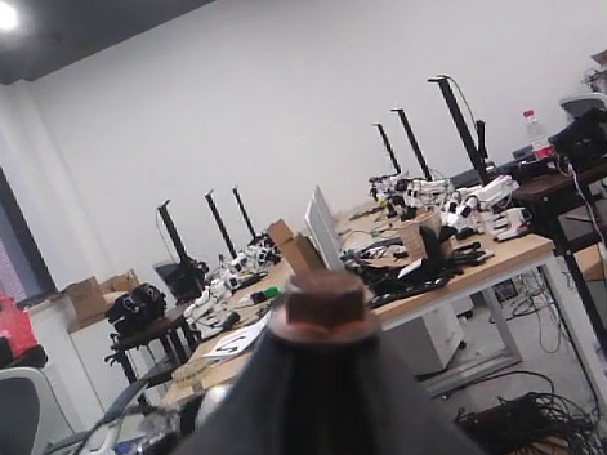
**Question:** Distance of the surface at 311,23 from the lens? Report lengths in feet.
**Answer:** approximately 15.9 ft

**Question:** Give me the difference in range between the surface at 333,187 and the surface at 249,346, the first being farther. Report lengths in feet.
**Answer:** approximately 9.6 ft

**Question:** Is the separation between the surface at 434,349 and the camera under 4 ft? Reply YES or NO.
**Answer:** NO

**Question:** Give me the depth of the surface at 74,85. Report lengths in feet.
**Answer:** approximately 17.1 ft

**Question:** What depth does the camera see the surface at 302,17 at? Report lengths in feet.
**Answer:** approximately 15.9 ft

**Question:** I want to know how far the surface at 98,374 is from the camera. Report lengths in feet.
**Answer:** approximately 15.2 ft

